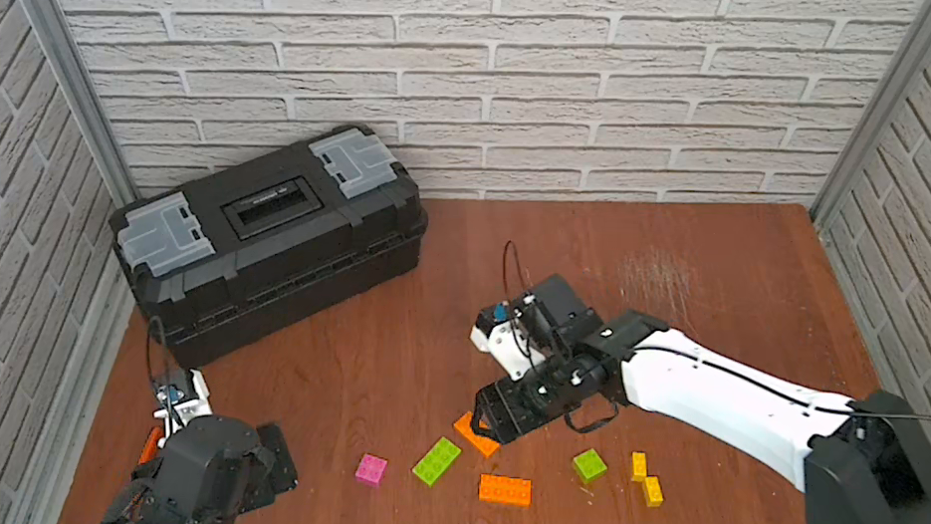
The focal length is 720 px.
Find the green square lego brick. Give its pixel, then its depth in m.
(589, 466), 0.927 m
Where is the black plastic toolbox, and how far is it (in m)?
(220, 278), 0.926 m
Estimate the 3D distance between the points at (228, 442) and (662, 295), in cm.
77.7
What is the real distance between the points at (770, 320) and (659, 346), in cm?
55.7
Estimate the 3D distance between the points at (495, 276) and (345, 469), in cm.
38.9
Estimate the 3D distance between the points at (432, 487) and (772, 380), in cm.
48.6
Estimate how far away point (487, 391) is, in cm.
80.6
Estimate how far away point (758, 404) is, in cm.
54.2
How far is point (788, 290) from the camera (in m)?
1.130
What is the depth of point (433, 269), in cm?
115.5
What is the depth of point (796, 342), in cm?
107.0
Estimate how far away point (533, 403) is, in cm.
78.2
